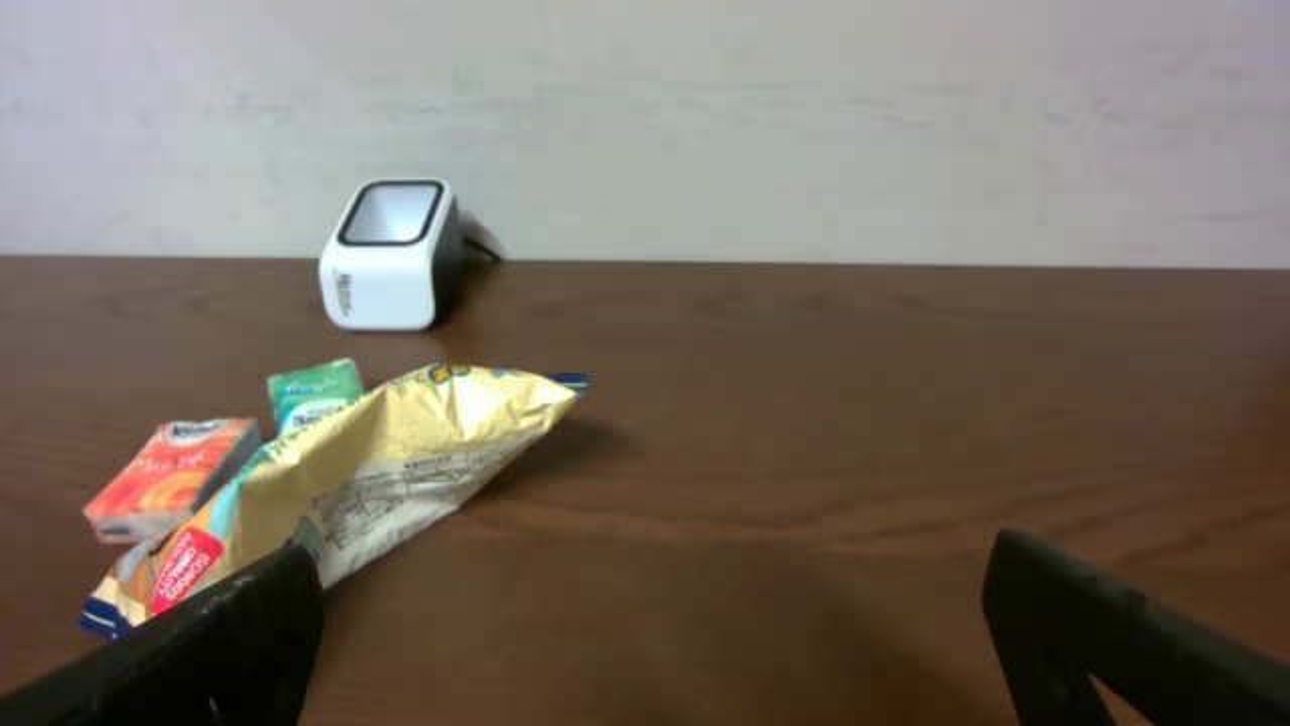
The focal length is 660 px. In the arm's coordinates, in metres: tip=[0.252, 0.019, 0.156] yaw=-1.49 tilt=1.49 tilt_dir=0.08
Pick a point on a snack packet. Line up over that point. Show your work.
Snack packet: at (343, 487)
Spot straight below the gripper: below the image
Gap right in the image ≈ -0.131 m
Gap up in the image ≈ 0.151 m
Image right, in the arm's axes = (cos(yaw), sin(yaw)) = (cos(-1.49), sin(-1.49)) = (0.081, -0.997)
Image up, in the arm's axes = (-sin(yaw), cos(yaw)) = (0.997, 0.081)
Move = gap right * image right + gap up * image up = -0.131 * (0.081, -0.997) + 0.151 * (0.997, 0.081) = (0.140, 0.143) m
Goal = tip + move = (0.252, 0.019) + (0.140, 0.143) = (0.392, 0.162) m
Distance to move = sqrt(0.140^2 + 0.143^2) = 0.200 m
Lined up before moving (within 0.02 m)? 0.200 >= 0.02, so no
